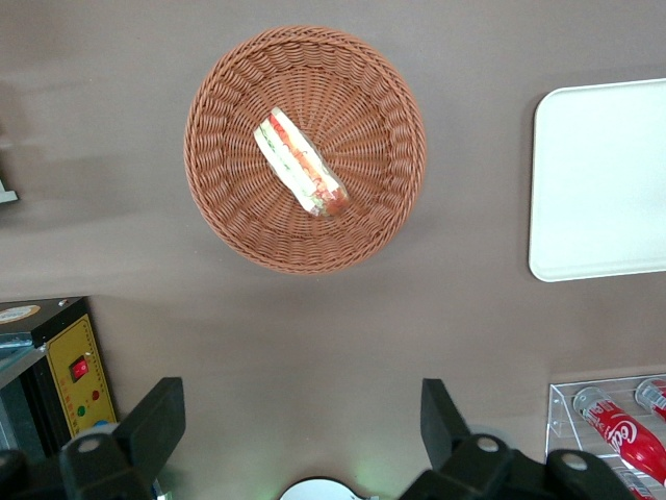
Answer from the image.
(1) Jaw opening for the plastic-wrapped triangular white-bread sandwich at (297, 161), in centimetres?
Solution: 5.3 cm.
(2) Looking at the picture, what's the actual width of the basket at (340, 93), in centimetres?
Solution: 29.3 cm.
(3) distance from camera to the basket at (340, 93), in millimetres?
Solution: 514 mm.
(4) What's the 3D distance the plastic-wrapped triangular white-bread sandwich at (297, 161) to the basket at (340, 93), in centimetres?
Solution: 12.7 cm.
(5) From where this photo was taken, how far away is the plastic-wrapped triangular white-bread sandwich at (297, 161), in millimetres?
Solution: 457 mm.
